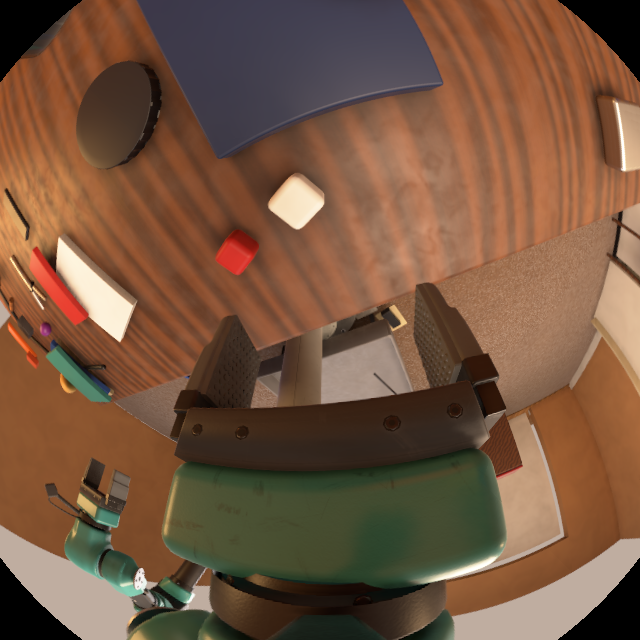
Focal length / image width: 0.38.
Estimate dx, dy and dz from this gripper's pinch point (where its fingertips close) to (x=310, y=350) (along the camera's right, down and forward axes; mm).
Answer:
(-44, 123, 857)

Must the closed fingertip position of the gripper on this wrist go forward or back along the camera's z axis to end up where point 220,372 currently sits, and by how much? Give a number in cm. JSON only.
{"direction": "back", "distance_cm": 3.1}

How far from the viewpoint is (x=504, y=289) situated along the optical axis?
1.201 metres

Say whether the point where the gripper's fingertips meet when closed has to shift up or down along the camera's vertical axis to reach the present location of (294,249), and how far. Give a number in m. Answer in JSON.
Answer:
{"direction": "up", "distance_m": 0.092}

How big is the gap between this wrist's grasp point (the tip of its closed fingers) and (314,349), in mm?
883

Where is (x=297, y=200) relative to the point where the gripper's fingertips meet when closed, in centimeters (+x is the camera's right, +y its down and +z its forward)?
(-2.6, -11.8, 7.9)

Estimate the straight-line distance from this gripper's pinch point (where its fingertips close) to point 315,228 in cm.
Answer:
18.2

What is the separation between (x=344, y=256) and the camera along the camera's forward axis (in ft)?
0.977

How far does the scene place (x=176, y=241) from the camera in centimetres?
28.0

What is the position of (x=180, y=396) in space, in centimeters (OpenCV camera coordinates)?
(-5.9, 3.2, 8.6)

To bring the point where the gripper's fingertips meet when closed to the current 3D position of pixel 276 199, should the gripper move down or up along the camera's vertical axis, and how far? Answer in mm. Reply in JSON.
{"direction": "up", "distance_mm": 120}

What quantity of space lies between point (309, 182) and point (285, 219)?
47 mm

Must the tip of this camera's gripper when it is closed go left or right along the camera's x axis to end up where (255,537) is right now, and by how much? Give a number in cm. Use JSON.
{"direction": "left", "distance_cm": 2.0}

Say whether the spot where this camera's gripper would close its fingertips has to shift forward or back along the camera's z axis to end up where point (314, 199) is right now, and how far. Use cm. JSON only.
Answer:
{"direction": "forward", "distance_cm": 7.9}

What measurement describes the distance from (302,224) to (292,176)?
0.166 ft

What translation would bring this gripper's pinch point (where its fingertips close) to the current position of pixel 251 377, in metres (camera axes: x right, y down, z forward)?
(-0.044, 0.030, -0.001)

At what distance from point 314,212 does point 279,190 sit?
0.041 meters

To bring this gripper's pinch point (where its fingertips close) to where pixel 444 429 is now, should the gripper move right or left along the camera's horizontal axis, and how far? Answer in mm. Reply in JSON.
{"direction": "right", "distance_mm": 27}

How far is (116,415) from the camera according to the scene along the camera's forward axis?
2.516m

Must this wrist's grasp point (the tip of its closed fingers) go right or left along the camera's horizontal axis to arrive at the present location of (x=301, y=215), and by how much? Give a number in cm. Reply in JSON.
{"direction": "left", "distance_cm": 2.3}
